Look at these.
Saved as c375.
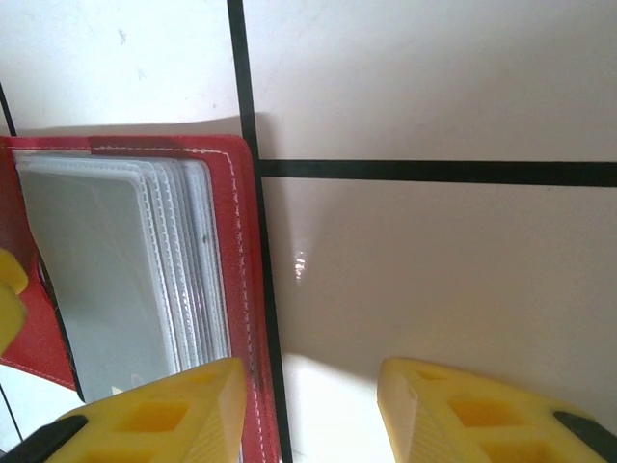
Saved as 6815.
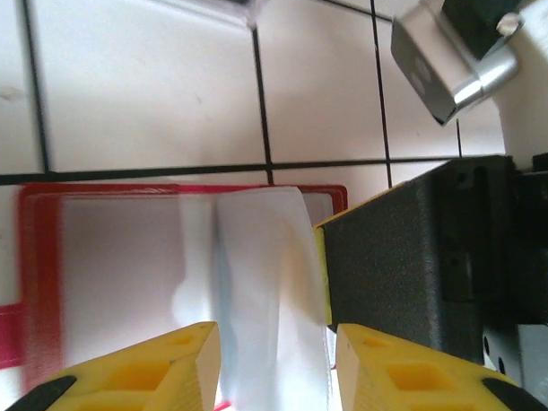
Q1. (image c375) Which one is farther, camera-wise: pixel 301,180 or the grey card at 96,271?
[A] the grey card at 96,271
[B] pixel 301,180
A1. [A]

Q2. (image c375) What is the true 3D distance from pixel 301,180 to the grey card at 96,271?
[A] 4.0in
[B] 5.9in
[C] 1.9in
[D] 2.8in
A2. [D]

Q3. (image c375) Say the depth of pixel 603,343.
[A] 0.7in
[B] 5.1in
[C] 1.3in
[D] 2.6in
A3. [D]

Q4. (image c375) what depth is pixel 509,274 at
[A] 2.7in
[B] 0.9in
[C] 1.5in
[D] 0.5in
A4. [A]

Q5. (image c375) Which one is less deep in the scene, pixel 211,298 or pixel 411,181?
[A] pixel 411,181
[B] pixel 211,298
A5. [A]

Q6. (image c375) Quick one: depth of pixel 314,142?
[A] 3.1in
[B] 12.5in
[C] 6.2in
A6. [A]

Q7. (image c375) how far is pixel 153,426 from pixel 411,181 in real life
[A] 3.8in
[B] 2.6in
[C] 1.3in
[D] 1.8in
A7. [B]

